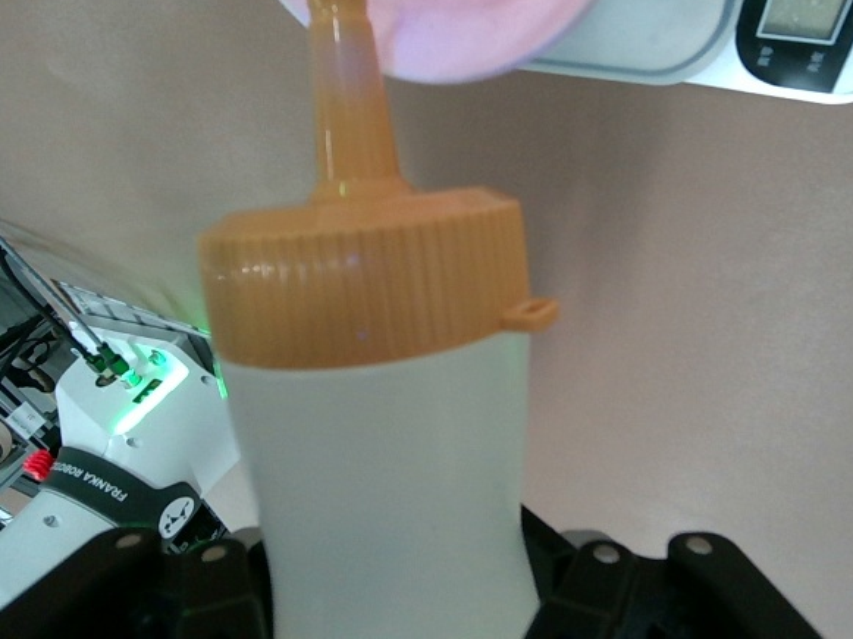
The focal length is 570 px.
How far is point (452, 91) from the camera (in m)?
0.245
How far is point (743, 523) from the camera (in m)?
0.372
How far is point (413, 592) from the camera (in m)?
0.103
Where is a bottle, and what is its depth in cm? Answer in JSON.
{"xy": [373, 309], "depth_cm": 8.7}
